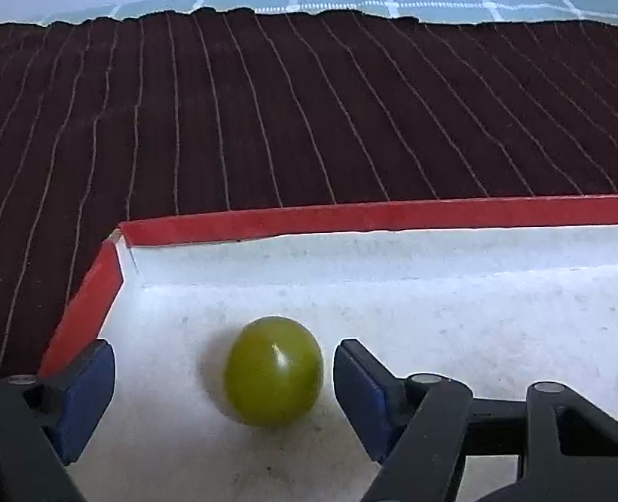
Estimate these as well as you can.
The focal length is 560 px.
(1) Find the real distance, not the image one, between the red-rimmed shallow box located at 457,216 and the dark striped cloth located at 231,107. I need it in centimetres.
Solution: 17.5 cm
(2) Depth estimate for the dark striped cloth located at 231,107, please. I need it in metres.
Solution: 0.326 m
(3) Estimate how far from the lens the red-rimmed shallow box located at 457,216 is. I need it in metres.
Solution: 0.203 m
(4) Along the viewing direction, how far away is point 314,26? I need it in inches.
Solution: 16.1 in
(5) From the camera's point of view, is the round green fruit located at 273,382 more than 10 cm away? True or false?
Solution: true
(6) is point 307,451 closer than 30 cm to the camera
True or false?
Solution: true
